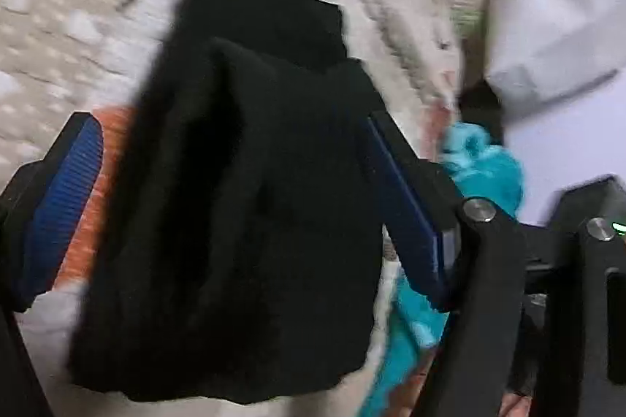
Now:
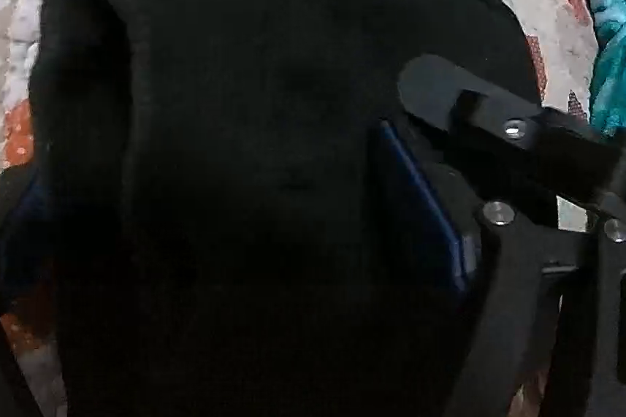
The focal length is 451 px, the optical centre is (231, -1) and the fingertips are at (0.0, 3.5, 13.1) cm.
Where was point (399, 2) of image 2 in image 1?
[338, 119]
